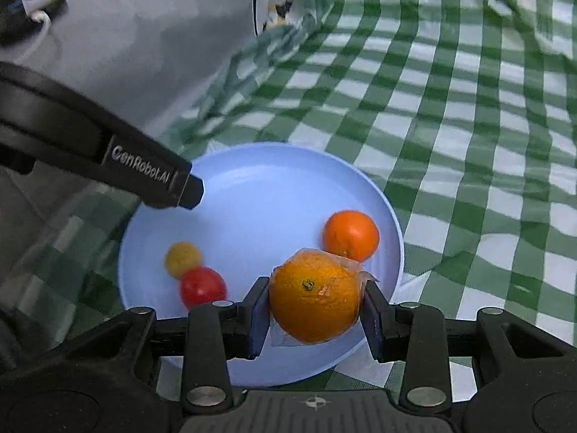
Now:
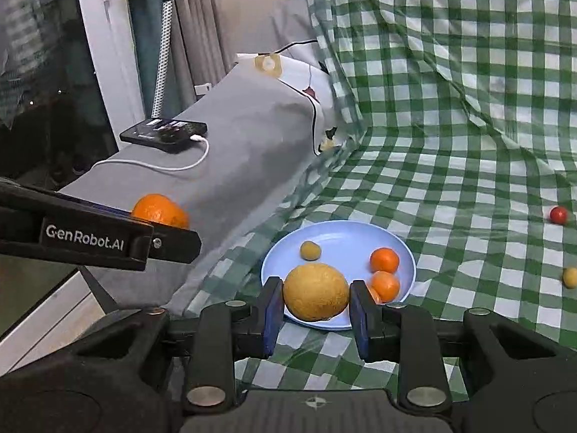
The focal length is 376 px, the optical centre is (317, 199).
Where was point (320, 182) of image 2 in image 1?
[255, 76]
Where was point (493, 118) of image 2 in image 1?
[521, 7]
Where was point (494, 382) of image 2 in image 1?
on the gripper
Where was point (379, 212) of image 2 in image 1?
[344, 130]
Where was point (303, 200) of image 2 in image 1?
[222, 105]
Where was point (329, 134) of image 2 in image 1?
[281, 10]
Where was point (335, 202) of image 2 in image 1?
[272, 109]
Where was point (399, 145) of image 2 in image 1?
[380, 28]
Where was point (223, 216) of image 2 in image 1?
hidden
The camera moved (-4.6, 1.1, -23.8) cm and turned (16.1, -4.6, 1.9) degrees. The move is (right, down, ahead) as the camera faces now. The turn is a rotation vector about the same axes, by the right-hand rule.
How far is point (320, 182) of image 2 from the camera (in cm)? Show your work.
Match in image 1: (255, 76)
Lens distortion: too large to triangulate
Depth ≈ 68.1 cm
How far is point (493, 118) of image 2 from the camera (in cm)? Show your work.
Match in image 1: (521, 7)
Lens distortion: too large to triangulate
Depth ≈ 68.3 cm
